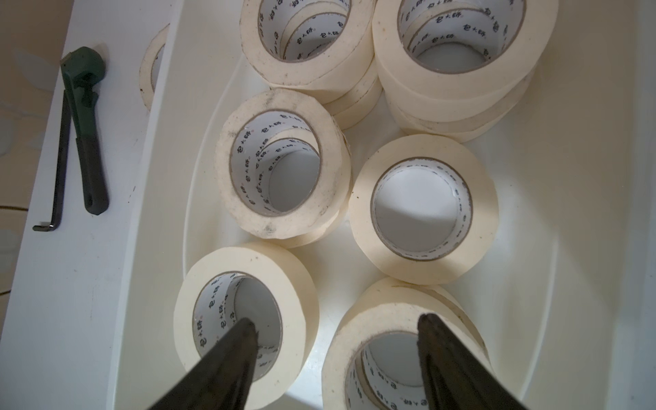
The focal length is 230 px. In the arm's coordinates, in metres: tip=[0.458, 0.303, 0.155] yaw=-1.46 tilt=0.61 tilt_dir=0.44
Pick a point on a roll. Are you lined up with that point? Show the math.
Roll: at (256, 269)
Spot straight below the gripper: (366, 274)
Gap right in the picture ≈ -0.080 m
Gap up in the picture ≈ 0.010 m
Picture right, in the arm's axes = (cos(yaw), sin(yaw)) = (cos(-1.46), sin(-1.46)) = (0.111, -0.994)
Picture up, in the arm's axes = (-sin(yaw), cos(yaw)) = (0.994, 0.111)
Move = gap right × picture right + gap up × picture up = -0.080 × (0.111, -0.994) + 0.010 × (0.994, 0.111) = (0.001, 0.081) m
Goal = tip + move = (0.458, 0.303) + (0.001, 0.081) = (0.459, 0.384) m
Length of the move = √(0.001² + 0.081²) = 0.081 m
Lined up (within 0.02 m)? 0.081 ≥ 0.02, so no
